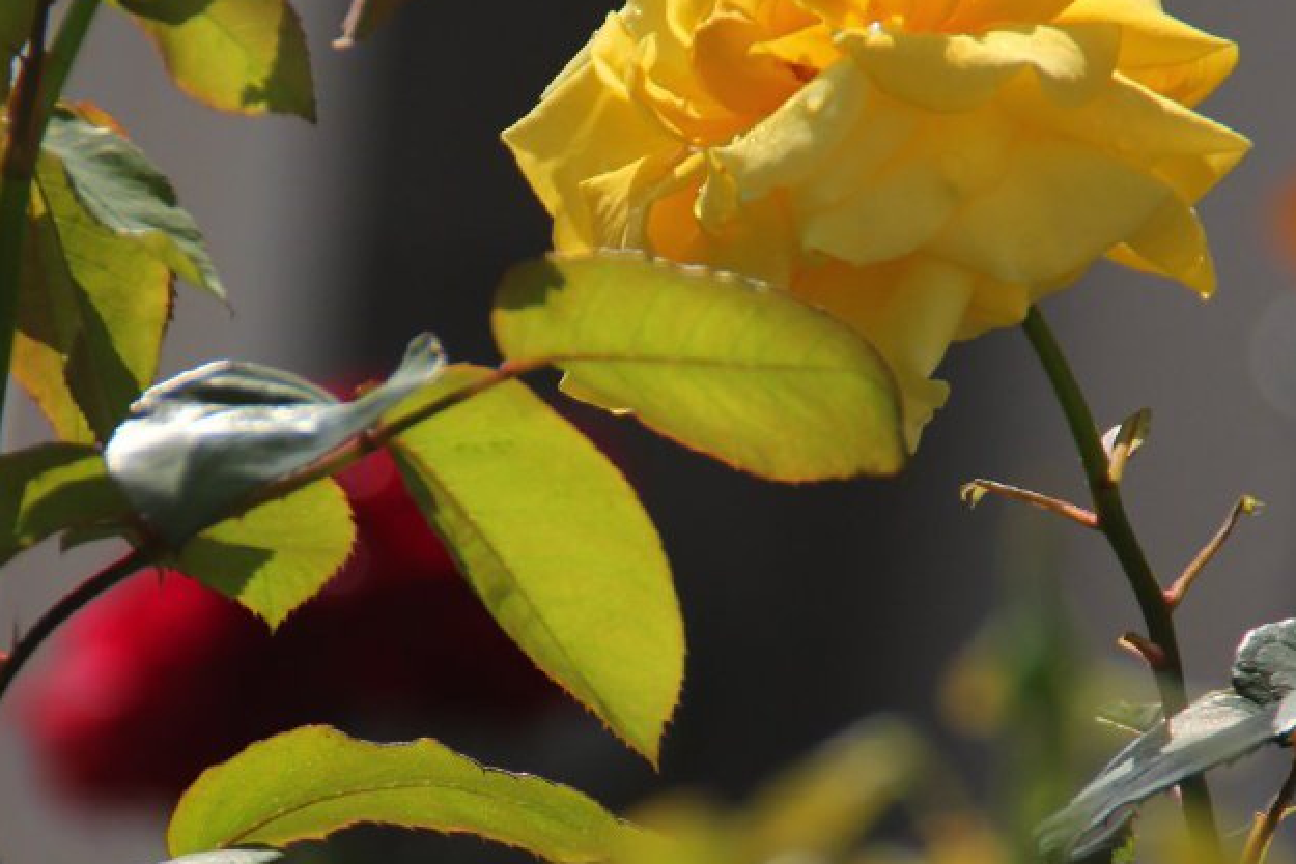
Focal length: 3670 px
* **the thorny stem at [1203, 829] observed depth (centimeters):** 47.6
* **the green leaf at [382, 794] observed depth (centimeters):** 49.8
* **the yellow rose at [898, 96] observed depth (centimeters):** 52.7
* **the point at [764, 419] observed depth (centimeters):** 44.1
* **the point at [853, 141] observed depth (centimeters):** 52.1
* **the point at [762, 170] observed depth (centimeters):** 52.4
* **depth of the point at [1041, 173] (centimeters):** 53.1
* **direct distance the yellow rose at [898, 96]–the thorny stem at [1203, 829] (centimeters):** 12.0
